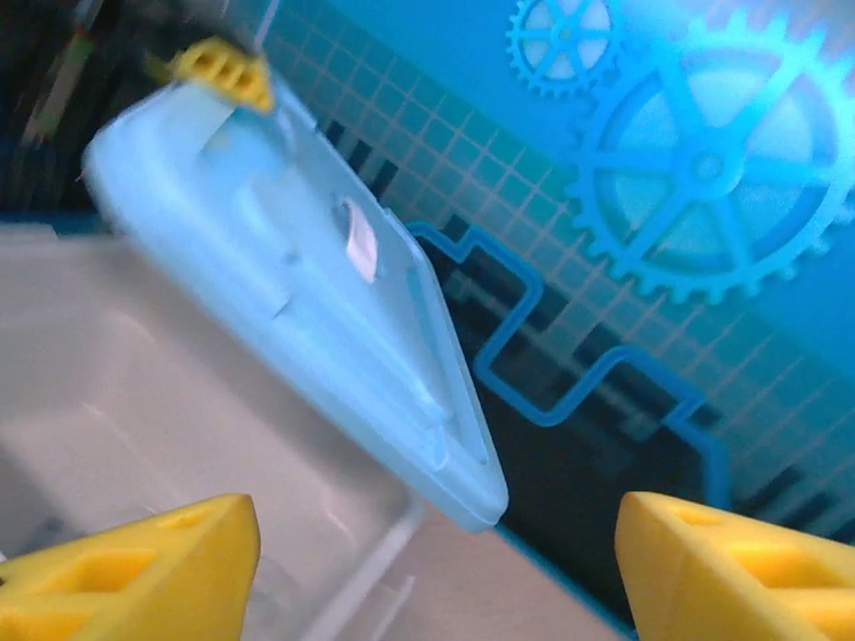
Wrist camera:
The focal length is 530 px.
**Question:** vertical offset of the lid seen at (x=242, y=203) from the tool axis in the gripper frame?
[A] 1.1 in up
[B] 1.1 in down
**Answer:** [A] 1.1 in up

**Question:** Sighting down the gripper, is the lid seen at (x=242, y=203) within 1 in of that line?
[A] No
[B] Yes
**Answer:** [A] No

